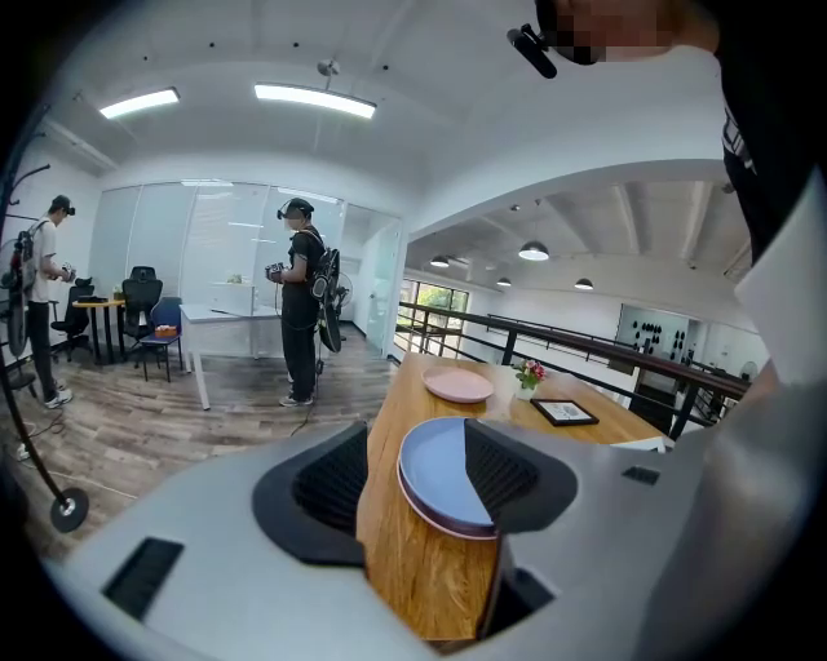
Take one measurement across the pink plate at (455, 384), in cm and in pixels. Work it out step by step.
Physical size: about 23.7 cm
Edges: (424, 381), (492, 389)
Apparent size = sqrt((492 - 424)^2 + (389 - 381)^2) = 68 px
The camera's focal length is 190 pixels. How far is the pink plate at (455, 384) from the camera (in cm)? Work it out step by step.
Distance = focal length * physical size / apparent size = 190 * 23.7 / 68 = 66.2 cm
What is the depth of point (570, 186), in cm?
105.6
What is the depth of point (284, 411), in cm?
140.8
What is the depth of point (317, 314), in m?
1.510
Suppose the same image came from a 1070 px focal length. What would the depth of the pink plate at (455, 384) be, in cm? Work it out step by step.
Distance = focal length * physical size / apparent size = 1070 * 23.7 / 68 = 372.9 cm
